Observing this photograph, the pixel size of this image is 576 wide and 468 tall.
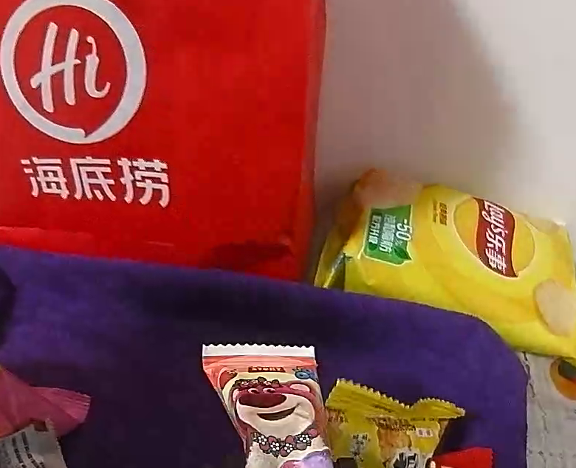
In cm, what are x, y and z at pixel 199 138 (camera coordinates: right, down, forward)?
(-4.0, -4.5, 20.4)

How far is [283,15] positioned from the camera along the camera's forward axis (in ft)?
0.527

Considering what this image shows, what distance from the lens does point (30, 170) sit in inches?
9.12

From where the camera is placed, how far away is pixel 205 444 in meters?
0.199

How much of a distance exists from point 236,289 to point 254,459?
0.149m

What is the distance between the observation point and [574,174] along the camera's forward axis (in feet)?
0.970

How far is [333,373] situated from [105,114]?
17.6cm

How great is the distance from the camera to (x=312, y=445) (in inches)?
4.05

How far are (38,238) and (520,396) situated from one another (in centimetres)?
29.7

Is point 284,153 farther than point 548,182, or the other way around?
point 548,182

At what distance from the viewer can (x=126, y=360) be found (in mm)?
236

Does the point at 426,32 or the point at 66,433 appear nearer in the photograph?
the point at 66,433

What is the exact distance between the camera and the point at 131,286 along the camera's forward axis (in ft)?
0.834

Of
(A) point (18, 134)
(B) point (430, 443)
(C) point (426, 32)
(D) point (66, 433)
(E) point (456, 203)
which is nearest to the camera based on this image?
(B) point (430, 443)

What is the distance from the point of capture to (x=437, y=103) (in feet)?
0.949

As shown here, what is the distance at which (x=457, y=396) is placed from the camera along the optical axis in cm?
20.8

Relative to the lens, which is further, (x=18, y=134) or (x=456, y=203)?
(x=456, y=203)

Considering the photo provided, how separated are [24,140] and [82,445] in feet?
0.545

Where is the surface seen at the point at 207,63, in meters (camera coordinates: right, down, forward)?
(-0.033, -0.073, 0.180)

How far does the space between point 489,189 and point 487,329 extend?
0.438 ft

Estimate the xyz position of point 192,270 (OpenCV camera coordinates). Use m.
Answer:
(-0.053, 0.019, 0.249)

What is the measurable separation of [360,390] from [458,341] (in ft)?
0.342

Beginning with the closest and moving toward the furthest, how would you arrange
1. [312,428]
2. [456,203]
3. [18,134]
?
[312,428] → [18,134] → [456,203]
